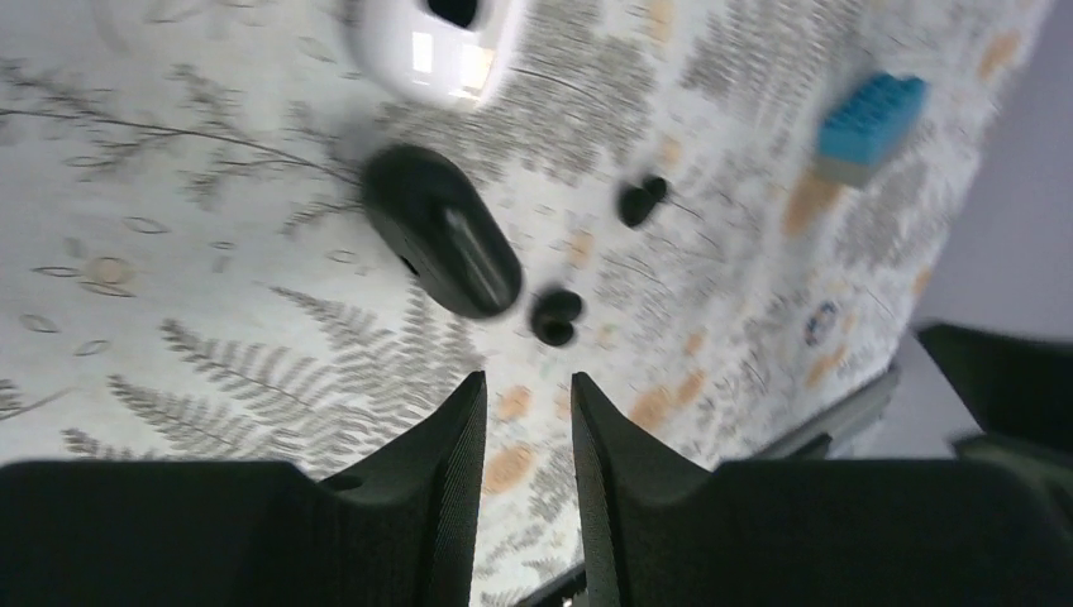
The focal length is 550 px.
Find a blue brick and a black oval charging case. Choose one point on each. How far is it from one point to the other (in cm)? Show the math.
Blue brick: at (866, 127), depth ≈ 30.7 cm
Black oval charging case: at (427, 209), depth ≈ 14.6 cm
Offset in the image plane ≈ 22.9 cm
Depth offset = 30.7 - 14.6 = 16.1 cm
Straight-line distance = sqrt(offset in the image plane^2 + depth offset^2) = sqrt(22.9^2 + 16.1^2) = 28.0 cm
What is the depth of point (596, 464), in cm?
8.5
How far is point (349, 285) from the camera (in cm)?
17.7
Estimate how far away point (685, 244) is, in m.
0.288
